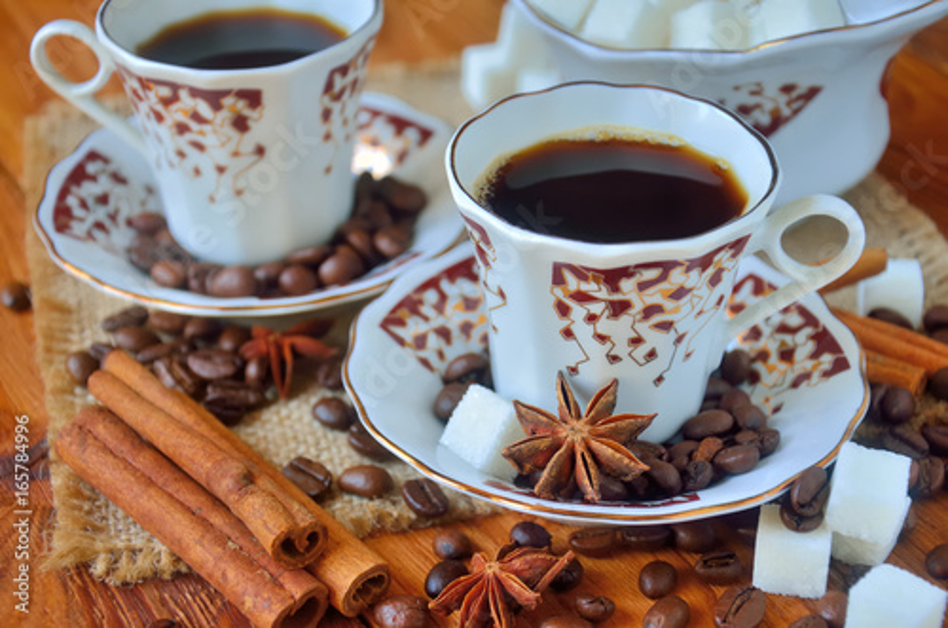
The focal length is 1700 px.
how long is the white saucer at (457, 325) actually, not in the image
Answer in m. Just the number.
0.116
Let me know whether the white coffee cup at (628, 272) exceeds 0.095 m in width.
No
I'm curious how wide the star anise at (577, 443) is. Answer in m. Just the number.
0.031
